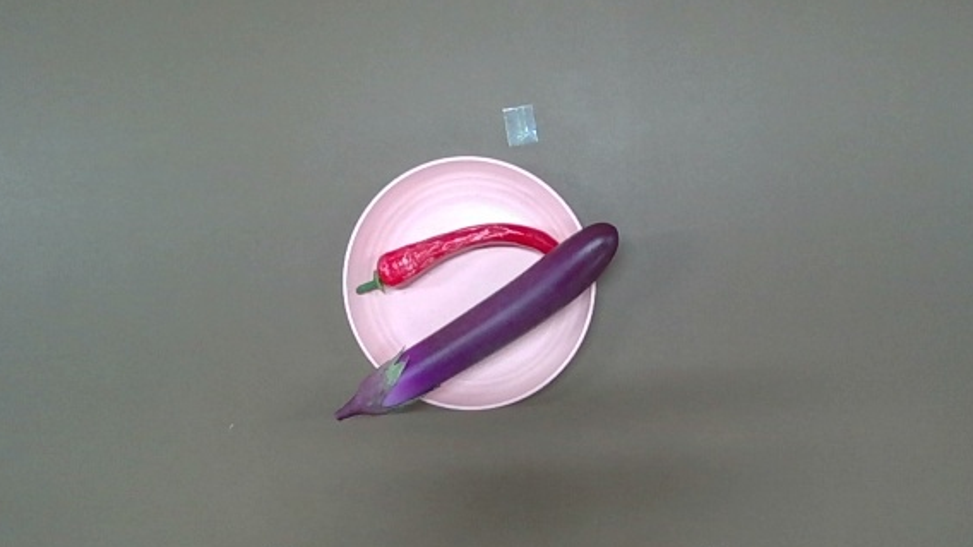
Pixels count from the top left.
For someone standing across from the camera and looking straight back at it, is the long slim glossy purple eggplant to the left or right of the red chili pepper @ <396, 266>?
left
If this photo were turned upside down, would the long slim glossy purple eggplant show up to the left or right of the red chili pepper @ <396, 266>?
left
